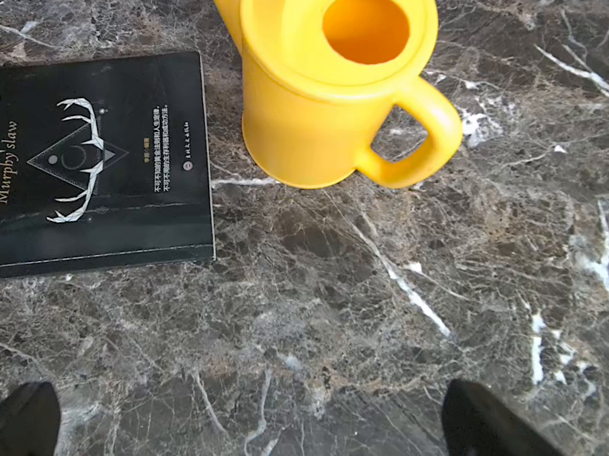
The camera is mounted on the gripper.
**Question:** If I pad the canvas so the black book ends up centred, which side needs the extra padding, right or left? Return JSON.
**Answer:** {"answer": "left"}

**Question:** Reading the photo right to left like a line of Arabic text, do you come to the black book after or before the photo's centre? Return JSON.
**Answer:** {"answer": "after"}

